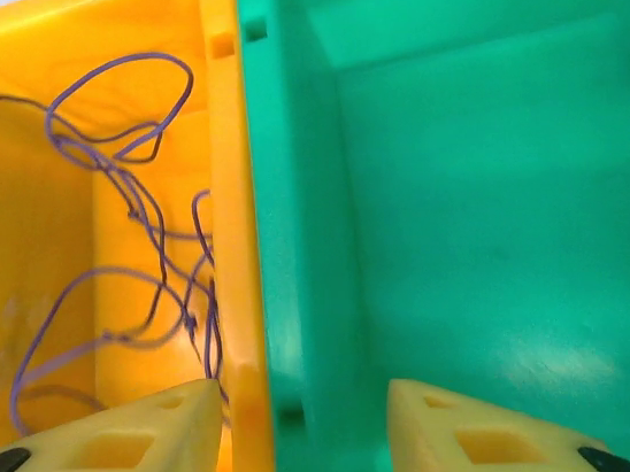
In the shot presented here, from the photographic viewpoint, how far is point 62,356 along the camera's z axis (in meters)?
0.178

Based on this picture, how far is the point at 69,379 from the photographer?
0.588 feet

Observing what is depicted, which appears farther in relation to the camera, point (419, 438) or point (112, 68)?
point (112, 68)

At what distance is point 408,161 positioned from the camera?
0.556 feet

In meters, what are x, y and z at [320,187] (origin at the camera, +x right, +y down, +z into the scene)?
(0.001, -0.013, 0.125)

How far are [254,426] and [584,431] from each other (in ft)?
0.367

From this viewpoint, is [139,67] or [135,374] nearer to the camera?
[139,67]

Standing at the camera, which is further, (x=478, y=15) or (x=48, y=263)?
(x=48, y=263)

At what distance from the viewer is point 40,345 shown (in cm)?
17.1

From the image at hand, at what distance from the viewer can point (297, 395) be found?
0.093m

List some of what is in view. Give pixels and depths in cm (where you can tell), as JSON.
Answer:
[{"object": "green bin", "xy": [485, 204], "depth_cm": 16.1}, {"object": "thin wires", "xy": [141, 209]}, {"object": "orange bin", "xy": [2, 215], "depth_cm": 16.6}]

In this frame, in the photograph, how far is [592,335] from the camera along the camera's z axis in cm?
14.7

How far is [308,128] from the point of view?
0.395 feet

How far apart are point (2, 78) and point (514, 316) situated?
19.7 cm

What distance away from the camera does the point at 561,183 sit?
0.155m

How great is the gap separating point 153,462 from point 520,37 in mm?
175

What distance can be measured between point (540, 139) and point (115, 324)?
18.3 cm

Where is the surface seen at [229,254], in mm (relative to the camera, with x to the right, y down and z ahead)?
(-20, 4, 103)
